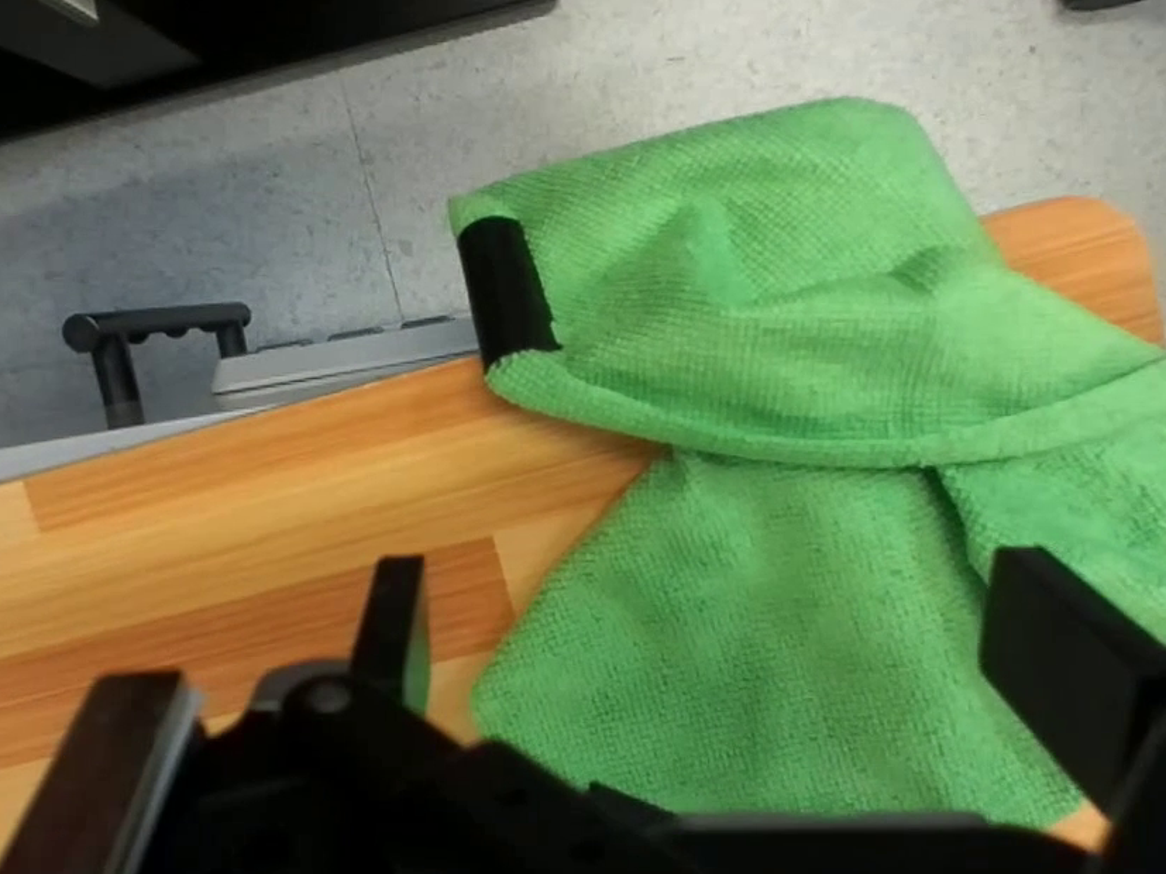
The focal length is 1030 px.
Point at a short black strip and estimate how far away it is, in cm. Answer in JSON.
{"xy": [509, 306], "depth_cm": 26.5}
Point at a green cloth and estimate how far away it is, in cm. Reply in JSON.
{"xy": [910, 415], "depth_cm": 25.1}
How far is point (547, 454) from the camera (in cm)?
27.5
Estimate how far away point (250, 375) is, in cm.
38.8
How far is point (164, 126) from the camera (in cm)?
83.4
